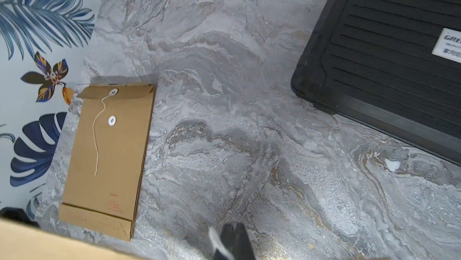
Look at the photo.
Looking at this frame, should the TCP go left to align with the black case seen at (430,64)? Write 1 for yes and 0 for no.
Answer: 0
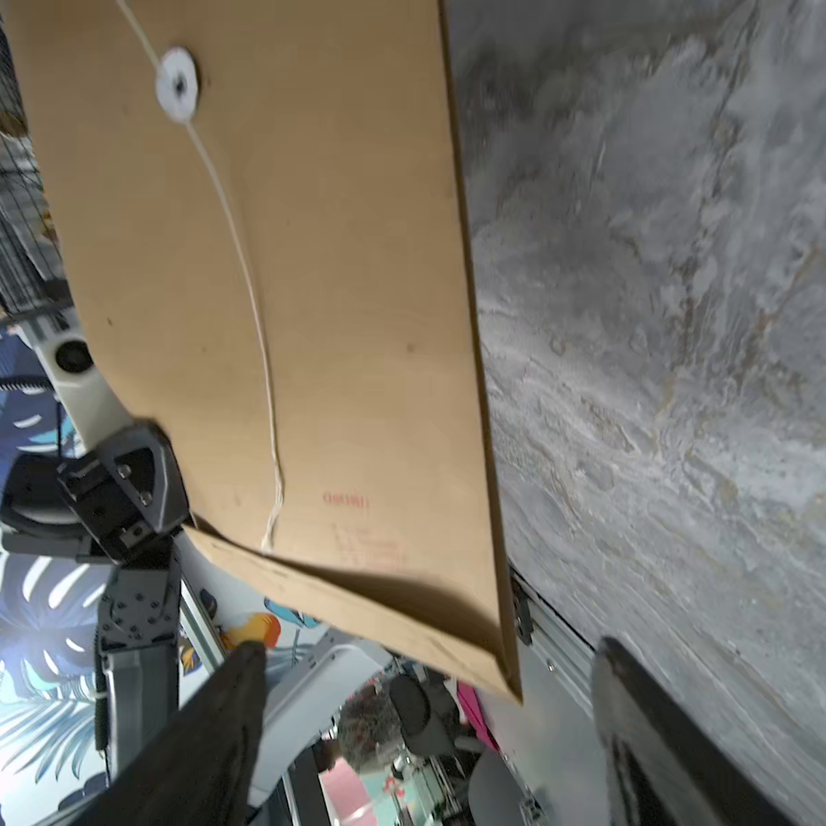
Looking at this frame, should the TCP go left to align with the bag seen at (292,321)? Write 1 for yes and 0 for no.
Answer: 1
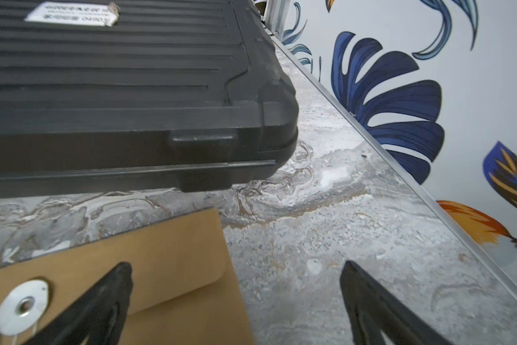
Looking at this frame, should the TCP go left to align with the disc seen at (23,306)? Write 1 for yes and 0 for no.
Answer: 1
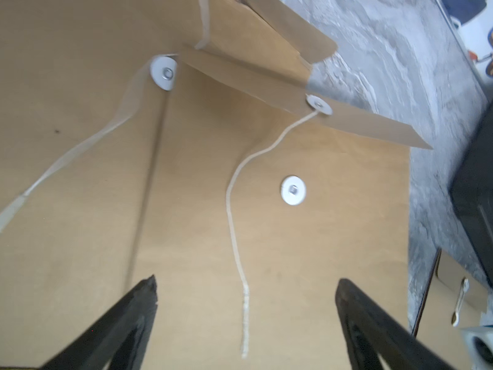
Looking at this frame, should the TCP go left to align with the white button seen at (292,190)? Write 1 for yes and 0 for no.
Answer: 0
